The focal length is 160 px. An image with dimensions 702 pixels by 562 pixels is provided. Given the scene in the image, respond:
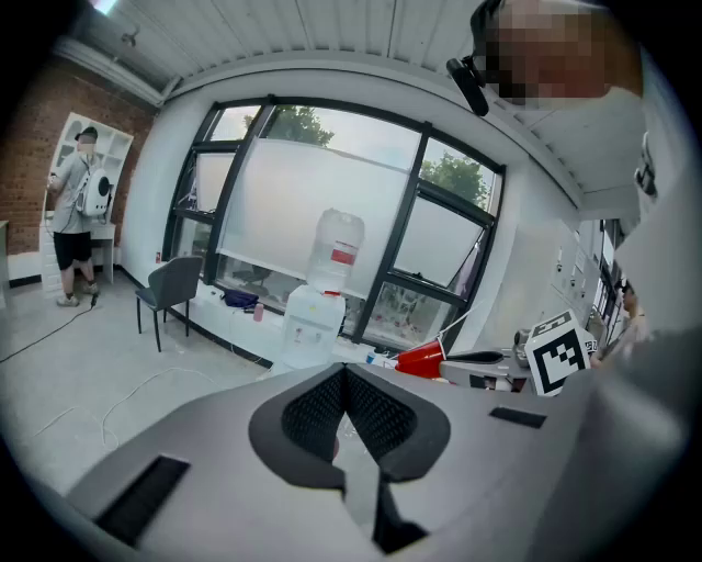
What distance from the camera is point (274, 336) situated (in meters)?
1.205

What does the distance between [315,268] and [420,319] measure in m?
1.341

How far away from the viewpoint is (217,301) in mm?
1250

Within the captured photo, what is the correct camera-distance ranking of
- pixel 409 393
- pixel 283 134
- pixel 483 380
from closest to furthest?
pixel 409 393, pixel 483 380, pixel 283 134

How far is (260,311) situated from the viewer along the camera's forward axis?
4.082 feet

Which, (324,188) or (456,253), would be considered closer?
(324,188)

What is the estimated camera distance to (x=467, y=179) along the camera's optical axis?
136.3cm

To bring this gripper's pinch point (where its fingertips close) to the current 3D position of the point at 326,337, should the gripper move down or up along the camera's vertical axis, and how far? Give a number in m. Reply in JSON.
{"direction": "down", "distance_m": 0.246}

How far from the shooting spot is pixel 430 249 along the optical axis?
1525mm

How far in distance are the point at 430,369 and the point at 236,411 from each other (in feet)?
0.845

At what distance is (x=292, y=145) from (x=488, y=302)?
7.627 feet

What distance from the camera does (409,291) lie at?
1.609m

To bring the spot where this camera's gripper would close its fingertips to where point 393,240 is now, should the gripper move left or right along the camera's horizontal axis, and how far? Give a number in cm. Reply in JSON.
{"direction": "right", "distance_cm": 34.6}

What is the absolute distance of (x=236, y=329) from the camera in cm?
120.7

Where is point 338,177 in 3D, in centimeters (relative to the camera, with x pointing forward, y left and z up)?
(134.3, 10.8, 95.0)

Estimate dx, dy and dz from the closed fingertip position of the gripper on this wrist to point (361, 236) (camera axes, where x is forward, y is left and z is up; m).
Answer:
(0.747, -0.050, 0.298)

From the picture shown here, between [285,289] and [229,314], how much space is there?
22.05 inches

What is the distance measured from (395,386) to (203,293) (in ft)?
6.008

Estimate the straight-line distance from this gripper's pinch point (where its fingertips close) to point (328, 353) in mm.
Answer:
862

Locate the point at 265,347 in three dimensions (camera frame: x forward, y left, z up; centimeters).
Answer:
(122.3, 69.1, -53.1)

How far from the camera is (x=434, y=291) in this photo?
1421 millimetres

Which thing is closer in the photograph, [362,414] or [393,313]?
[362,414]

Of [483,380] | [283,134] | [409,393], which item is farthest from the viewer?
[283,134]

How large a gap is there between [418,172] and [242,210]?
1681 mm

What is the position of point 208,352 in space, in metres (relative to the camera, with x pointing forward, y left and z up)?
(1.093, 1.201, -0.598)

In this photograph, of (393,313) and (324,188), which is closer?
(324,188)

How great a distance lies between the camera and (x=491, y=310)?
1138 mm
